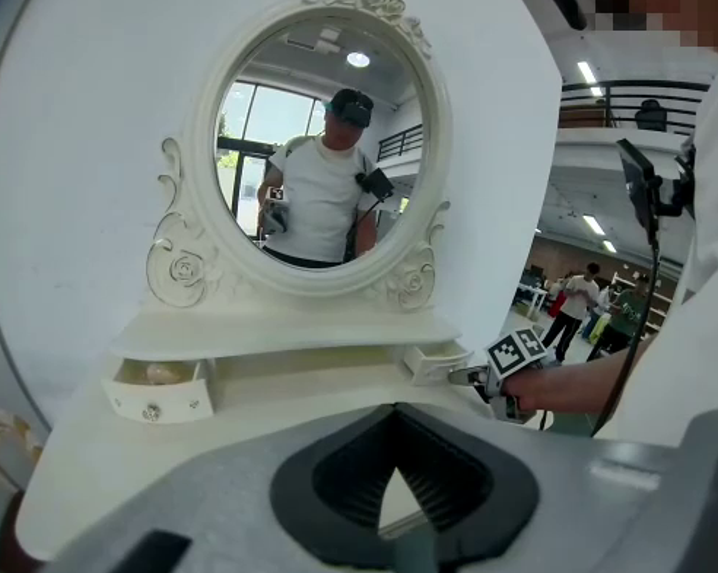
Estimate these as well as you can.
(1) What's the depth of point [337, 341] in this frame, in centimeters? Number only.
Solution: 41.7
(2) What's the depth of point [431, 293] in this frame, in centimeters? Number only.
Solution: 61.2
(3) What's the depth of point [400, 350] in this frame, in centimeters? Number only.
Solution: 51.5
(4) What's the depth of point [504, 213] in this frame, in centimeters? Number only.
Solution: 65.0
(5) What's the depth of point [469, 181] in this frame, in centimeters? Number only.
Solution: 54.3
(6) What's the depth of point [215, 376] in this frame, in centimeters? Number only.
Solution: 35.8
